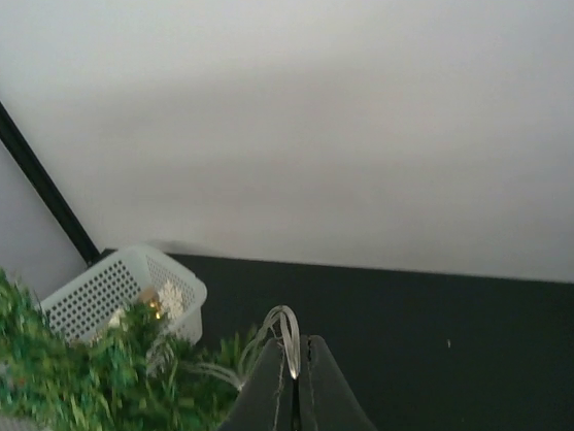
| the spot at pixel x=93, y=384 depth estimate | 7.3 in |
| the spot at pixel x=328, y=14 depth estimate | 19.2 in |
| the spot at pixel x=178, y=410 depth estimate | 7.7 in |
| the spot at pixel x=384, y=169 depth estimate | 23.7 in |
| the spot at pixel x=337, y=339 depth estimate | 25.2 in |
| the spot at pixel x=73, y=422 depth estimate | 7.5 in |
